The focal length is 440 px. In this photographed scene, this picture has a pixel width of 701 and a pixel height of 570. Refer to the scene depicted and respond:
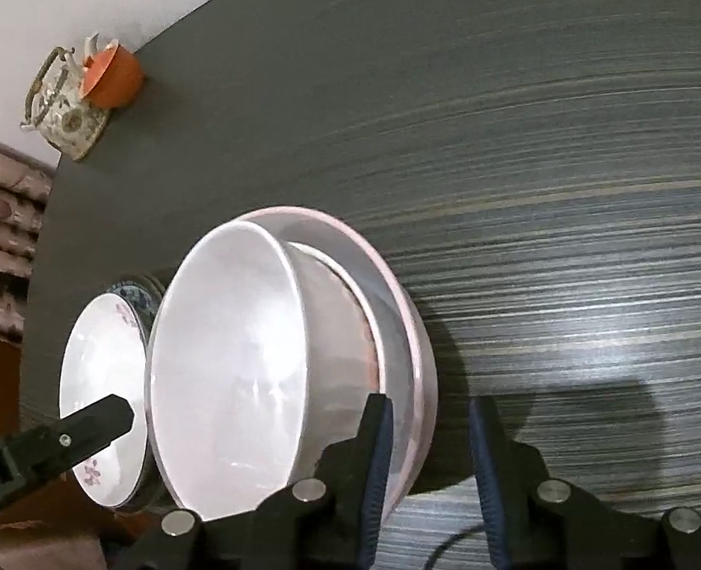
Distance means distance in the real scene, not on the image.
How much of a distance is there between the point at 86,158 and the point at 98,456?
1.391 ft

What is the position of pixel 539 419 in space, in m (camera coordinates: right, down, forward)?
(0.082, 0.060, 0.173)

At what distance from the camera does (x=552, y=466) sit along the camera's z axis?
0.164 m

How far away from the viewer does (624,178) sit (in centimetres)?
18.2

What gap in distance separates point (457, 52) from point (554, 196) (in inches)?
5.07

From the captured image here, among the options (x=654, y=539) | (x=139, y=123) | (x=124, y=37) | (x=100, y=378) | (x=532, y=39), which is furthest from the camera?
(x=124, y=37)

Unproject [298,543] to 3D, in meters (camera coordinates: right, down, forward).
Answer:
(-0.011, 0.045, 0.067)

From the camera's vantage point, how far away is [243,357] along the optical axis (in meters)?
0.185

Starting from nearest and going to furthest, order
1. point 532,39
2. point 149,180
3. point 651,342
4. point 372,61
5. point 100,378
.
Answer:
point 651,342, point 532,39, point 372,61, point 100,378, point 149,180

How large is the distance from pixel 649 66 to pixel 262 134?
0.906 feet

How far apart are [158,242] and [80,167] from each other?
325mm

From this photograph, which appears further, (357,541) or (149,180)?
(149,180)

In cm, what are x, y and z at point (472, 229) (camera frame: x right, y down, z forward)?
(6.2, -2.9, 21.5)

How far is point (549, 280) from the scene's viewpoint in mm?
188

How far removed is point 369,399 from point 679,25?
0.939 ft

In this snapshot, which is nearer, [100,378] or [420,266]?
[420,266]

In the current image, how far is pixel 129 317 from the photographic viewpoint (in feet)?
1.052

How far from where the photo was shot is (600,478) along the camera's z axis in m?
0.151

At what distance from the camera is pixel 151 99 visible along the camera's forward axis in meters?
0.462

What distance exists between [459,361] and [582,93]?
0.165 meters

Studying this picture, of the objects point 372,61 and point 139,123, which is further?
point 139,123

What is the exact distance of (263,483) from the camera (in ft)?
0.534

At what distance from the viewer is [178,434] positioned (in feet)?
0.601
